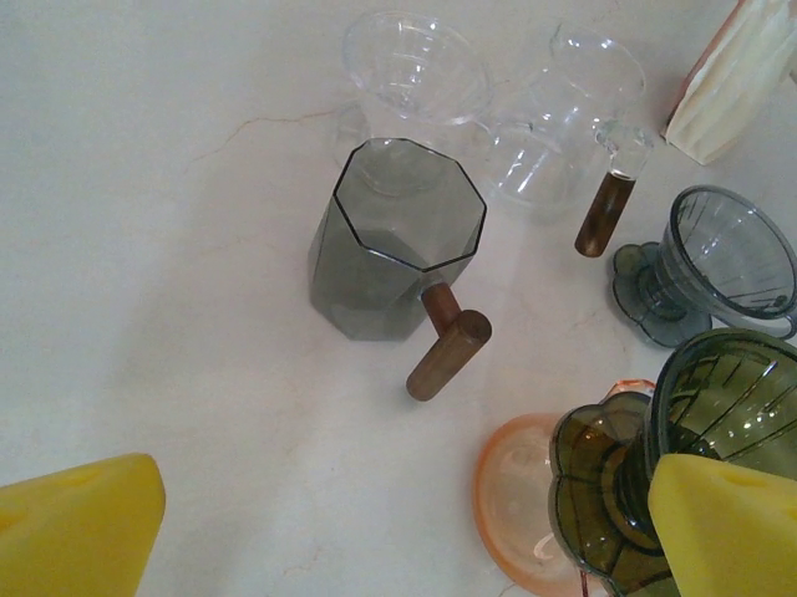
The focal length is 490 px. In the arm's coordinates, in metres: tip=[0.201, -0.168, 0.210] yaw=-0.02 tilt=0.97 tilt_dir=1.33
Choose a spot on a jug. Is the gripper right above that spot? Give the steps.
Jug: pixel (400, 230)
Spot straight below the gripper: (296, 529)
Gap right in the picture ~ 0.028 m
Gap up in the picture ~ 0.132 m
Picture right, in the arm's axes = (cos(yaw), sin(yaw)) = (cos(-0.02), sin(-0.02)) = (1.000, -0.020)
Picture up, in the arm's axes = (-sin(yaw), cos(yaw)) = (0.020, 1.000)
Move = gap right * picture right + gap up * picture up = 0.028 * (1.000, -0.020) + 0.132 * (0.020, 1.000) = (0.031, 0.131) m
New position = tip + move = (0.201, -0.168) + (0.031, 0.131) = (0.232, -0.037) m
Length of the move = sqrt(0.031**2 + 0.131**2) = 0.135 m
Lined up (within 0.02 m)? 0.135 >= 0.02, so no
